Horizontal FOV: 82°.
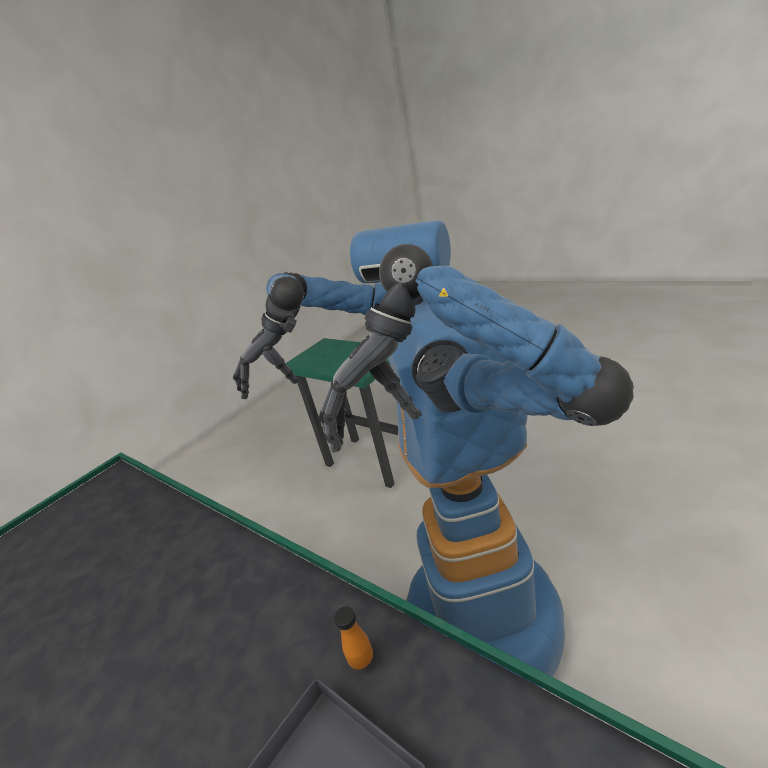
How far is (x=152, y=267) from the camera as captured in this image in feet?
9.628

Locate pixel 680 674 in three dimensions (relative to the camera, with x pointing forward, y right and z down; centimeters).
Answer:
(143.5, 96.4, 94.4)

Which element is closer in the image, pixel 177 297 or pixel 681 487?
pixel 681 487

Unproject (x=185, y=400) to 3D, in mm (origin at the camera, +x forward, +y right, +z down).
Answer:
(3252, -1462, 122)

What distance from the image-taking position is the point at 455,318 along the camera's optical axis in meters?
0.556

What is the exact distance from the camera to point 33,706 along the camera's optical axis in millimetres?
855

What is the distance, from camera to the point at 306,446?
3.000 metres

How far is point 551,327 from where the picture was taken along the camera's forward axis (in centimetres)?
54.7

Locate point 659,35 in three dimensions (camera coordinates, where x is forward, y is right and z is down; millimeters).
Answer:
(3362, 2099, -2655)

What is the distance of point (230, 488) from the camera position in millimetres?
2769

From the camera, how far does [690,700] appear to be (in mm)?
1371

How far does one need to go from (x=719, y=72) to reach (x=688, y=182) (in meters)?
0.756

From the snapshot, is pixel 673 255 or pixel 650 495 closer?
pixel 650 495

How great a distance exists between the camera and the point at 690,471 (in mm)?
2146

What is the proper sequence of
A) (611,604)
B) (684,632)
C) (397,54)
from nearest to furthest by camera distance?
(684,632) < (611,604) < (397,54)

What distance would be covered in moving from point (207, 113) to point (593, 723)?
147.32 inches

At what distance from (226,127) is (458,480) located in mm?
3270

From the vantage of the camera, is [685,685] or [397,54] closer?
[685,685]

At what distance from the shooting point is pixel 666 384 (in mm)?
2782

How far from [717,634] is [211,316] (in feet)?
10.934

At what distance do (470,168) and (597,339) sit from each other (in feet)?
7.903

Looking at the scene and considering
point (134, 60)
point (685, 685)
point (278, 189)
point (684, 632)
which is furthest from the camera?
point (278, 189)

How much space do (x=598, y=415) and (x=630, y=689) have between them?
1.385m
